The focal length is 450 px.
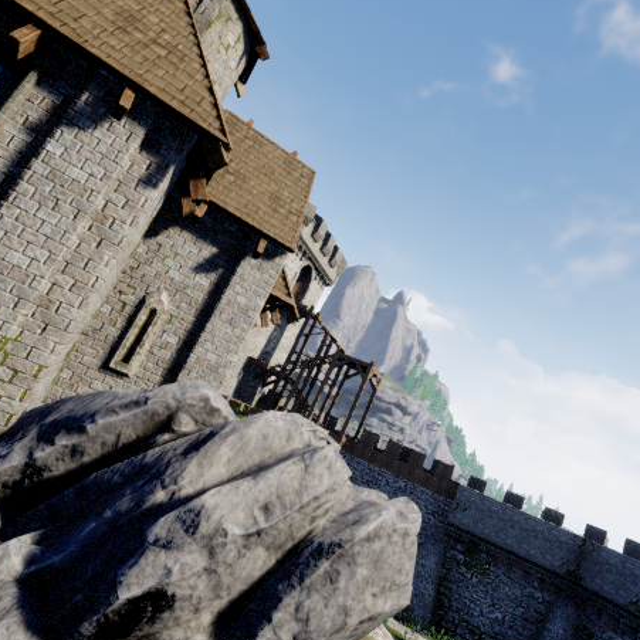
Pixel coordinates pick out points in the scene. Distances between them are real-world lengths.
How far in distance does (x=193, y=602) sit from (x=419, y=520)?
345 centimetres

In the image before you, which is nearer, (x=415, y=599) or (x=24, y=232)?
(x=24, y=232)

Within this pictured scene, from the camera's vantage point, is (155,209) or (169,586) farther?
(155,209)

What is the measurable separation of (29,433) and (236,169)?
755cm

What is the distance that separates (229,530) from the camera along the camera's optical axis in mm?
5338

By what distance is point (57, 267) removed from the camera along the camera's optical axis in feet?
23.4

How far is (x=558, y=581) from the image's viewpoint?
26960mm

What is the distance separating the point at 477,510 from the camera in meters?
29.7

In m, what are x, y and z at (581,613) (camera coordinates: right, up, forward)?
(15.59, -17.40, 25.90)

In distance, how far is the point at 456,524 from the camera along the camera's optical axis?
2977cm

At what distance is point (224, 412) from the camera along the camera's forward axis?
731 centimetres

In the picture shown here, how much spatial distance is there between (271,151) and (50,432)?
365 inches

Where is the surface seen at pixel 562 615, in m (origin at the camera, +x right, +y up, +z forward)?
(14.44, -17.41, 25.92)

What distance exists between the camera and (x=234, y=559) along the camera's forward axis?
557 cm

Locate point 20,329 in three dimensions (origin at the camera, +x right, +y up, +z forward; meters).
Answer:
(-4.24, -0.12, 7.04)

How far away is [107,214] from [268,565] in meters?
5.68

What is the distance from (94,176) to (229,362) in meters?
5.04

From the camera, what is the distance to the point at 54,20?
695cm

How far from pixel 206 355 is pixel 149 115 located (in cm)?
520

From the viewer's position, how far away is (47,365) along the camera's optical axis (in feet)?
23.5

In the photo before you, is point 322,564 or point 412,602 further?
point 412,602

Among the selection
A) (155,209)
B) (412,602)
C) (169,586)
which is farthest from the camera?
(412,602)

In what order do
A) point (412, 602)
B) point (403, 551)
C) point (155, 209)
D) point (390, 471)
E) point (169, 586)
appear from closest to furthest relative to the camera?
point (169, 586) < point (403, 551) < point (155, 209) < point (412, 602) < point (390, 471)
